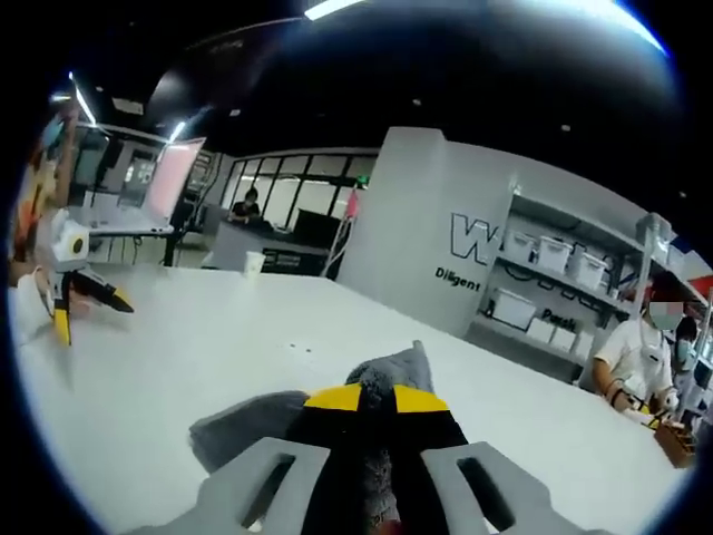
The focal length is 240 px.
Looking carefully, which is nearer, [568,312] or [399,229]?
[568,312]

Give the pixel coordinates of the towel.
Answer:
(390, 373)

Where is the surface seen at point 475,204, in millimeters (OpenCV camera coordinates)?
(1226, -863, 2423)

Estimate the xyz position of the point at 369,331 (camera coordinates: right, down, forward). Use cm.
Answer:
(0.3, 15.0, 66.9)

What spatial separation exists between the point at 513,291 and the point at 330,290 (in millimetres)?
2080

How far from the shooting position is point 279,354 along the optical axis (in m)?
0.39

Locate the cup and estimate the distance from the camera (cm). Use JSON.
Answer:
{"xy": [254, 263], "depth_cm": 74.4}

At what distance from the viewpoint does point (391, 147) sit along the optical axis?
2.76m

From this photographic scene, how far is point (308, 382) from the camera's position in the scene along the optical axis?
0.35m

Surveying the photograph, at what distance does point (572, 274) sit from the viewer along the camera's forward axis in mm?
1480

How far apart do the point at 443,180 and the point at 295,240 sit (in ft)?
6.32

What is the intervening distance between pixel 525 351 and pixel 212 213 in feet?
22.23

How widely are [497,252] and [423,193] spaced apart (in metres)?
1.27

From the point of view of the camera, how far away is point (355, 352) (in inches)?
20.14

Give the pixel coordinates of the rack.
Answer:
(559, 281)

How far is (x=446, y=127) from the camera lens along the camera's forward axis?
242.7 centimetres

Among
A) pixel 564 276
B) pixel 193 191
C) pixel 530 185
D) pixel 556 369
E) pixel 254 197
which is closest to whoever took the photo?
pixel 564 276

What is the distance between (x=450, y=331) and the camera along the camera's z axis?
8.145 feet

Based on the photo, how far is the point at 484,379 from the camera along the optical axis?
1.791 ft

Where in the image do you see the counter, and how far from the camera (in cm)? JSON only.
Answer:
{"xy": [223, 357], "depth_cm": 31.7}

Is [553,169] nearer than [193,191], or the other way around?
[553,169]
